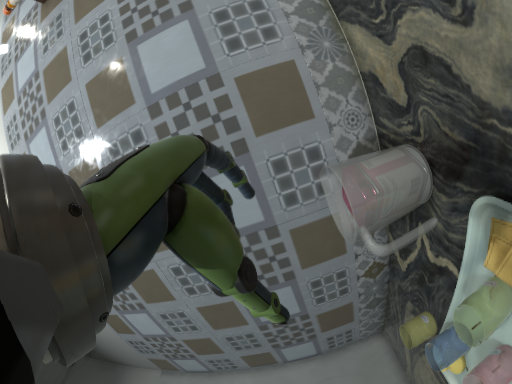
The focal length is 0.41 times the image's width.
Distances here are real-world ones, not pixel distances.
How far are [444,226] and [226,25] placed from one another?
47.8cm

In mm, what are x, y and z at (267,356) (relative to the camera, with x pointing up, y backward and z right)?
(-573, -568, 40)

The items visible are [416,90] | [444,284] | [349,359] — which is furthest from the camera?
[349,359]

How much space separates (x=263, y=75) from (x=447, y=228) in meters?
0.378

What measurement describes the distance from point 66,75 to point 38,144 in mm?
207

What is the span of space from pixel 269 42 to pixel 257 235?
361 mm

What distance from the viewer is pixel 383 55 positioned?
221 millimetres

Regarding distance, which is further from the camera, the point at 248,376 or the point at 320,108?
the point at 248,376

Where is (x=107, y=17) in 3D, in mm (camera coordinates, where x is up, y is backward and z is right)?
(373, -250, -317)

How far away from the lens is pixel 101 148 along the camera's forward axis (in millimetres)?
343

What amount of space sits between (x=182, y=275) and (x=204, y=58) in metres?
0.455

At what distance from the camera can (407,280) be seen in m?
0.355

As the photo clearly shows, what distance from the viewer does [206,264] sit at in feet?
0.282

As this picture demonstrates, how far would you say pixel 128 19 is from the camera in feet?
0.852

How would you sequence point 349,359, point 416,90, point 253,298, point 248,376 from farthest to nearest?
point 248,376, point 349,359, point 416,90, point 253,298

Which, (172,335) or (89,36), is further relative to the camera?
(172,335)

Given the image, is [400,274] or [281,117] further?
[400,274]

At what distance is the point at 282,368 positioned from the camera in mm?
577

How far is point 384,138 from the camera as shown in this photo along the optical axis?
323 mm

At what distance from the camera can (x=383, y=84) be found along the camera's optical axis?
10.16 inches

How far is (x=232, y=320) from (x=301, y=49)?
0.645m

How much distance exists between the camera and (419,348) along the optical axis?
0.293 m

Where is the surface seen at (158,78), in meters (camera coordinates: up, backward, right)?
(0.204, -0.308, -0.175)
